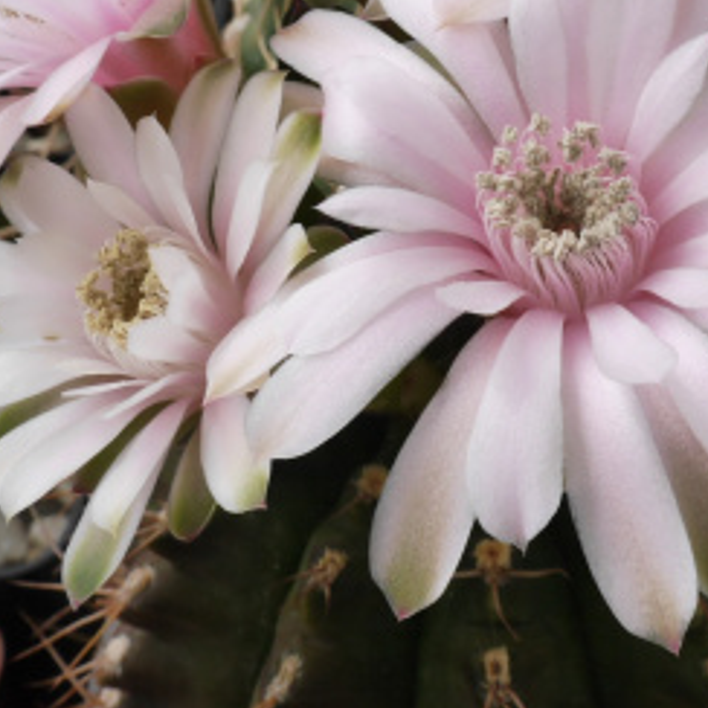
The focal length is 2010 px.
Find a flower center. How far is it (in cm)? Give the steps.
Pixel: (564, 213)
Edges: (512, 129), (613, 294)
Span in the image = sqrt((613 - 512)**2 + (294 - 129)**2) = 193 px
True span ~ 1.5 cm
Distance = focal length * true span / span in the image = 2010 * 1.5 / 193 = 15.6 cm
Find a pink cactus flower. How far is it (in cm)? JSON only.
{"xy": [619, 259], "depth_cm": 15.9}
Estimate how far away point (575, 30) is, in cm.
16.4
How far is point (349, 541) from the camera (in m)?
0.179
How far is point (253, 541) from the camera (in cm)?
18.5
